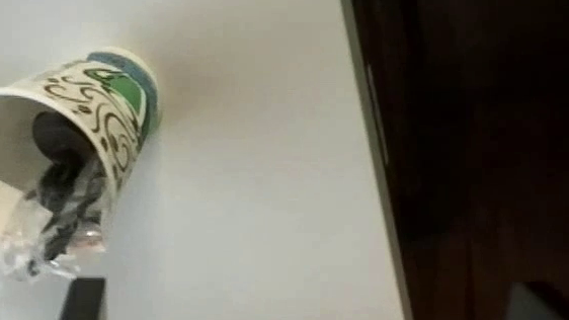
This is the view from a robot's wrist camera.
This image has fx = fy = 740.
Would you say pixel x=328, y=175 lies more than 20 centimetres from where the camera is?
(a) No (b) Yes
=> (b)
Would you say pixel x=463, y=162 lies more than 50 centimetres from where the camera is?
(a) No (b) Yes
=> (b)
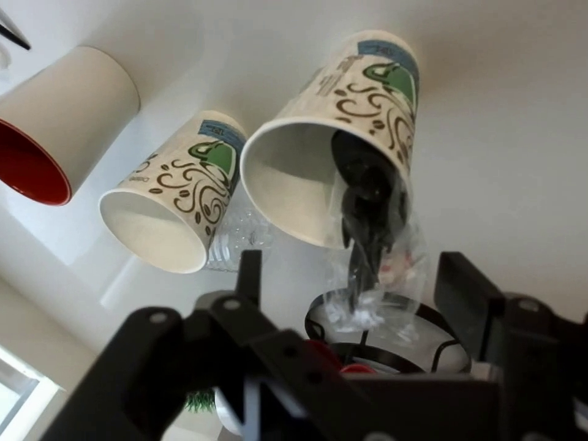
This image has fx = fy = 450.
Would you say pixel x=536, y=143 lies more than 40 centimetres from where the camera is?
(a) No (b) Yes
=> (a)
Would you say pixel x=22, y=92 lies more than 20 centimetres from where the camera is?
(a) No (b) Yes
=> (b)
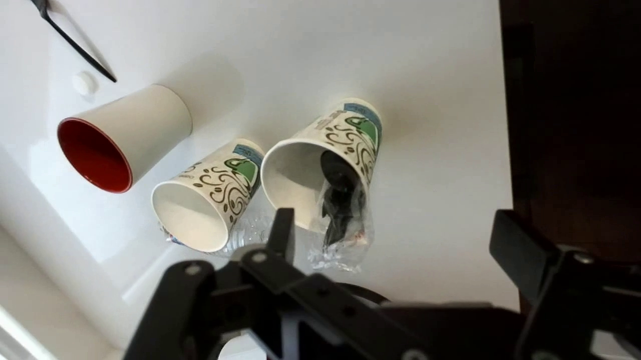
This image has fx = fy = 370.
Would you say the patterned paper cup seen at x=348, y=132 lies more than 13 centimetres from where the camera is?
(a) No (b) Yes
=> (b)
Would you say pixel x=543, y=173 lies more than 31 centimetres from where the camera is?
(a) No (b) Yes
=> (b)
